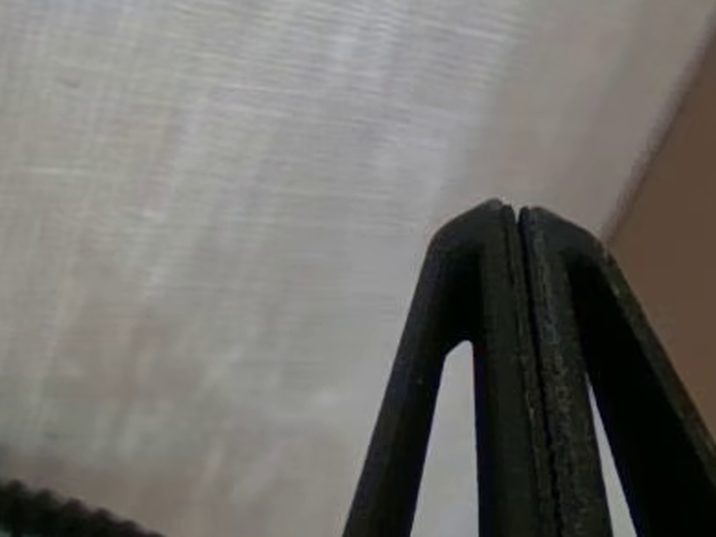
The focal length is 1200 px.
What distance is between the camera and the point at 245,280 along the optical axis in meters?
0.262

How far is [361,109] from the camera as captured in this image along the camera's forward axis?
24.1 cm

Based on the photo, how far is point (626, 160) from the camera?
0.916ft

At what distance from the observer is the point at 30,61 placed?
0.679 ft

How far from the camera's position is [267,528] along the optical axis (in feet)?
1.084

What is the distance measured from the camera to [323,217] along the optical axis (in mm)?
257

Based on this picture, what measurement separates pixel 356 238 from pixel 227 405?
0.055m

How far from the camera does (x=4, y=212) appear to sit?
22.7 centimetres

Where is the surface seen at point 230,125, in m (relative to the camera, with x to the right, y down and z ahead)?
(-0.024, -0.027, 0.232)

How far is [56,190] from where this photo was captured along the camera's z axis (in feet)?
0.746

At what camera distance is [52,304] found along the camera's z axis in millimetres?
246

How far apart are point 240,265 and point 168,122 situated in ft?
0.140

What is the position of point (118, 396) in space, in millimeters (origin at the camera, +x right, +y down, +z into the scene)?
(-54, 29, 272)

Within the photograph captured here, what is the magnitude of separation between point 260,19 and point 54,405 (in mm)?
101

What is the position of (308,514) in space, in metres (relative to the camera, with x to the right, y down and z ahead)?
(-0.014, 0.069, 0.335)
